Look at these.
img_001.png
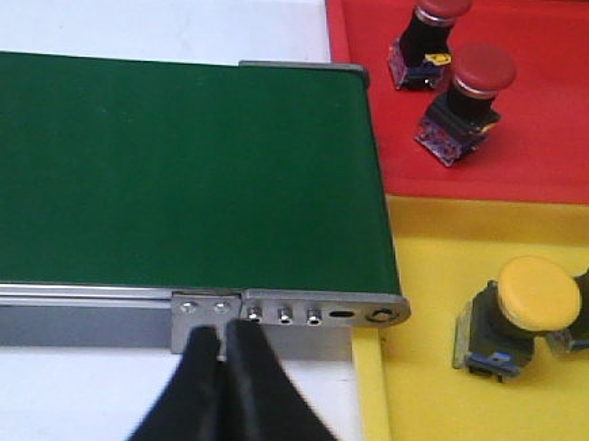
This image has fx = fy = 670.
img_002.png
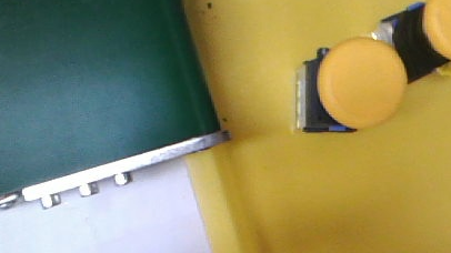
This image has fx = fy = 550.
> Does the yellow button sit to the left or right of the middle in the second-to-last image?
right
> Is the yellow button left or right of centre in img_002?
right
